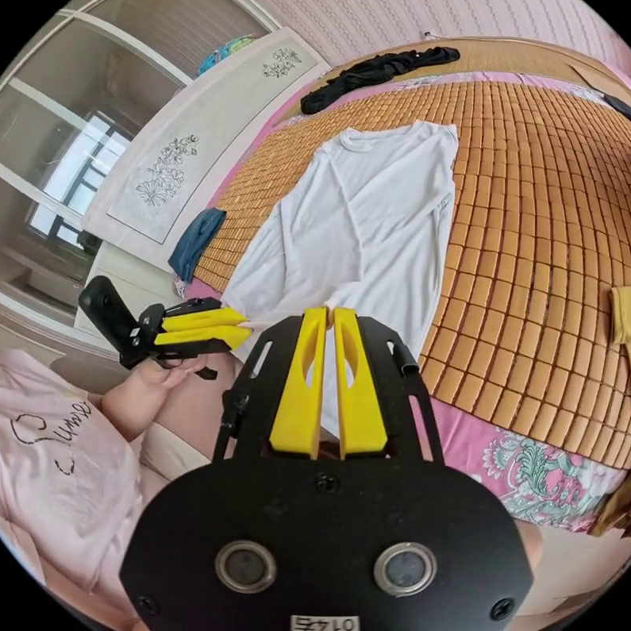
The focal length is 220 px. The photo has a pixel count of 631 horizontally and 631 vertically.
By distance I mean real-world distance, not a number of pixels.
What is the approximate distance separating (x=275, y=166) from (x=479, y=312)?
73.8 cm

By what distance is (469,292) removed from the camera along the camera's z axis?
21.4 cm

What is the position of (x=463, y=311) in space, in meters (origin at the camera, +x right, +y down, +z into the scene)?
(0.166, -0.003, 0.213)

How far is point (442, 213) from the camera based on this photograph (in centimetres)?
25.1

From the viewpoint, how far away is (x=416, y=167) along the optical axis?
30.7cm

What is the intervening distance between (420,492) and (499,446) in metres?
0.209

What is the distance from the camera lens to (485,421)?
16.4 cm

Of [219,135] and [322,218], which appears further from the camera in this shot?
[219,135]

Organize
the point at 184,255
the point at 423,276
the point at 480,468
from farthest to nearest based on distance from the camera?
the point at 184,255, the point at 423,276, the point at 480,468

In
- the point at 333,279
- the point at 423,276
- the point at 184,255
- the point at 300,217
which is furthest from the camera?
the point at 184,255

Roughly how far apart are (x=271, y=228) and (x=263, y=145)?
0.688 meters

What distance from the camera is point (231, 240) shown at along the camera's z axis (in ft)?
1.967

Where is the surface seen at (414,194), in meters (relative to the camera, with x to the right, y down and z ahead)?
(0.155, -0.192, 0.295)

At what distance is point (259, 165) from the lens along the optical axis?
725mm

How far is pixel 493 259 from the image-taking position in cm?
20.3

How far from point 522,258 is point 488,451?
217mm

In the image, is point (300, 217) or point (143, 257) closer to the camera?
point (300, 217)

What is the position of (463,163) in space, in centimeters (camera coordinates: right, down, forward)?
(24.0, -24.9, 25.9)

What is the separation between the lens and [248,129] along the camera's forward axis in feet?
2.918

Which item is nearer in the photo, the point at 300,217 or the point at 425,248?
the point at 425,248

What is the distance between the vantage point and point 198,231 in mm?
669

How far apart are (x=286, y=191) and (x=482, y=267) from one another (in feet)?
1.594
